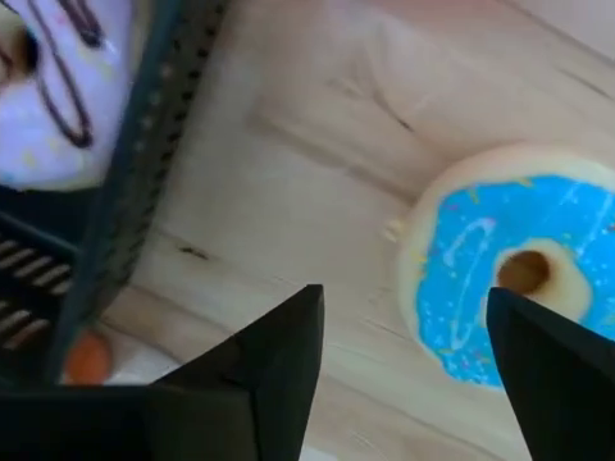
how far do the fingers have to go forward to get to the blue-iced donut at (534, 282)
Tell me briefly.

Still 0.8 inches.

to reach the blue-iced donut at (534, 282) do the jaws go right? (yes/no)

yes

